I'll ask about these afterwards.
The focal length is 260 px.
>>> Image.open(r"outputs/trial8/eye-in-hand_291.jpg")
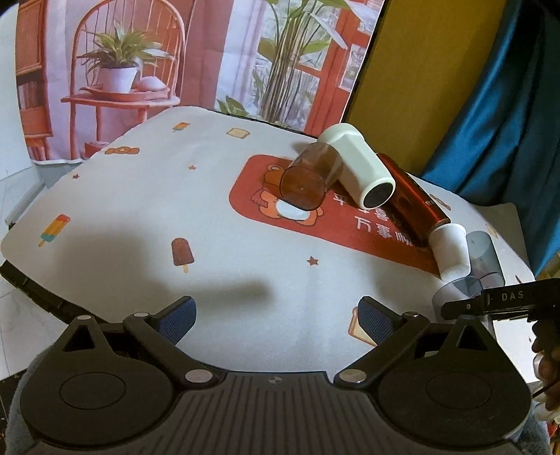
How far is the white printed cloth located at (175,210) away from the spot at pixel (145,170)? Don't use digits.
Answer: one hundred one millimetres
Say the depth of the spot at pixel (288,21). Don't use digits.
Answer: five hundred ten millimetres
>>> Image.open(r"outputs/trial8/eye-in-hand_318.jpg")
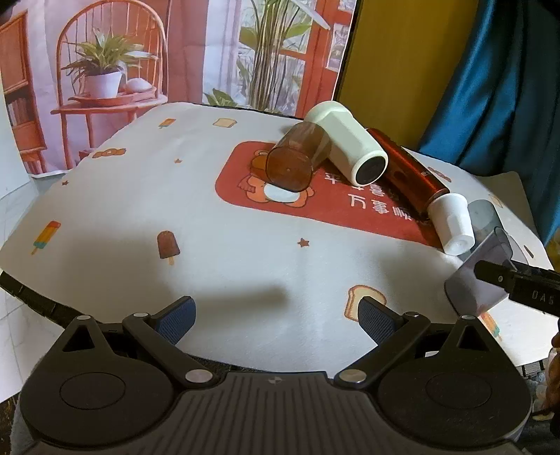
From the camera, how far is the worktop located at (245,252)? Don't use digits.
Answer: two hundred fifty-six millimetres
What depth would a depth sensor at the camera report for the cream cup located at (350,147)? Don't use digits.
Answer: three hundred thirty-seven millimetres
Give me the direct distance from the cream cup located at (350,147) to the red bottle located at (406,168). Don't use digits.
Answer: ninety-six millimetres
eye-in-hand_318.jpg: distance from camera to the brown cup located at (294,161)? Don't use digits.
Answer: three hundred three millimetres
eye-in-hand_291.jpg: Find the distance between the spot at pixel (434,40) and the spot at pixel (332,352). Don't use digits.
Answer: seven hundred five millimetres
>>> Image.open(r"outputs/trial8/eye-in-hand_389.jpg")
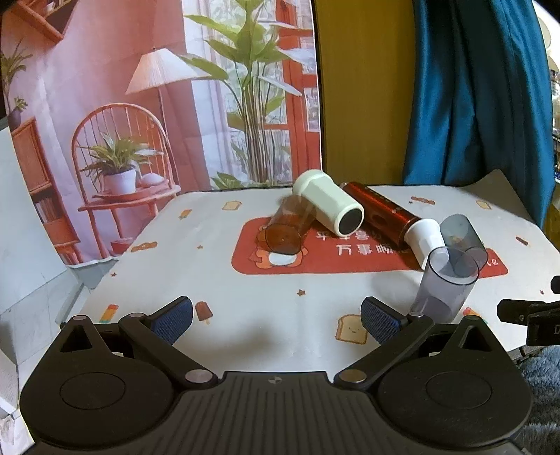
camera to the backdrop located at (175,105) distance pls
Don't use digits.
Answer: six hundred ninety-one millimetres
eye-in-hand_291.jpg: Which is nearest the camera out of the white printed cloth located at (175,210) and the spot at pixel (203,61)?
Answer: the white printed cloth located at (175,210)
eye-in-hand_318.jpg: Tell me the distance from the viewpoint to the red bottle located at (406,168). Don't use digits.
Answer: three hundred fifty millimetres
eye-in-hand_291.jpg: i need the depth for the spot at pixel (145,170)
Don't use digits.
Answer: three hundred thirty-one millimetres
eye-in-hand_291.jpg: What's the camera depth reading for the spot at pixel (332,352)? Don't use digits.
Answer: two hundred fifteen millimetres
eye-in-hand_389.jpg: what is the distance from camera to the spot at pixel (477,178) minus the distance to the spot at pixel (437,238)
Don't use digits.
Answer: two hundred thirty-two millimetres
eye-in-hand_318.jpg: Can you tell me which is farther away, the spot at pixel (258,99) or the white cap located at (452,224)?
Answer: the spot at pixel (258,99)
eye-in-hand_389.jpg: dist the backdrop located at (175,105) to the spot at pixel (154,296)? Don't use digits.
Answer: six hundred five millimetres
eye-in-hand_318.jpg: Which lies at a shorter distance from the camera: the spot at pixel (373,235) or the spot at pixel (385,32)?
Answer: the spot at pixel (373,235)
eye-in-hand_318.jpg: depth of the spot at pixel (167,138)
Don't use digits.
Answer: three hundred ninety-five millimetres
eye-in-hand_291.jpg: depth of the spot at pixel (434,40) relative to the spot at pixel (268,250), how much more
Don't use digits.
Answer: one hundred thirty-one millimetres
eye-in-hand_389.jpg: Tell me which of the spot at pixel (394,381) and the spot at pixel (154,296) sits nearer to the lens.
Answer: the spot at pixel (394,381)
